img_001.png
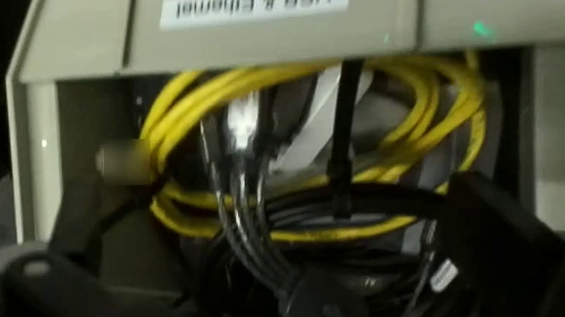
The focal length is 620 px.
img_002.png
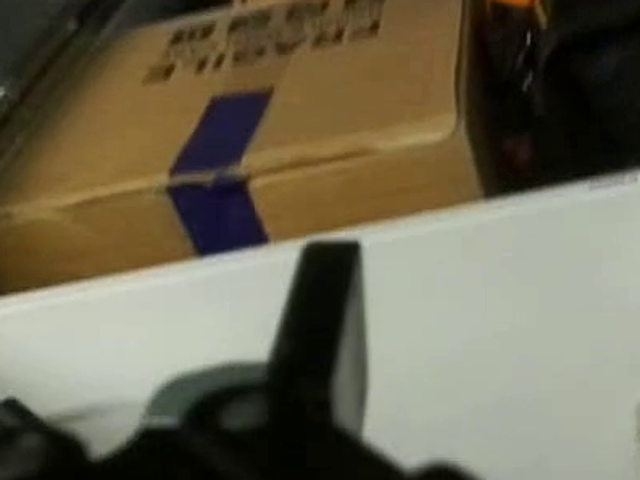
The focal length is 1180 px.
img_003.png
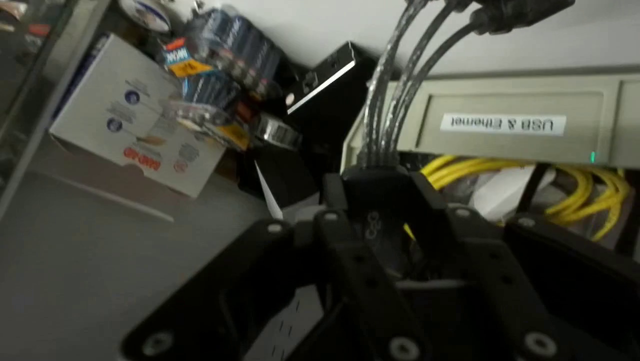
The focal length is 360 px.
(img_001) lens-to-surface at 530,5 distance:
217 millimetres
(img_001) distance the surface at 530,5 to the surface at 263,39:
90 millimetres
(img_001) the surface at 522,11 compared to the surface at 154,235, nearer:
The surface at 522,11
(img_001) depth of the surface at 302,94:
318 millimetres
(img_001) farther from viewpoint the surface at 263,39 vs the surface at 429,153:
The surface at 429,153
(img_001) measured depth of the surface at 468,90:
295 millimetres
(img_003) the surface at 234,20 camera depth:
402 millimetres
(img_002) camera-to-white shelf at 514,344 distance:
653 millimetres
